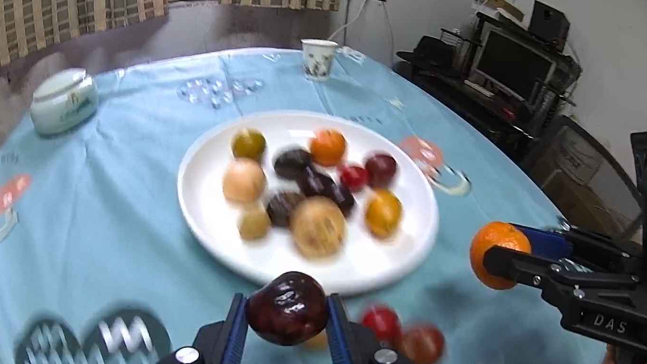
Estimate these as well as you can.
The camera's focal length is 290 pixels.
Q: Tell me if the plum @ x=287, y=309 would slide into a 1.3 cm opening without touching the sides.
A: No
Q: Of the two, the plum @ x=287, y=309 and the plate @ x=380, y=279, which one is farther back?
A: plate
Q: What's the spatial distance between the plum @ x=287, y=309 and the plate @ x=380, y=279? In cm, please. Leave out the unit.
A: 12.4
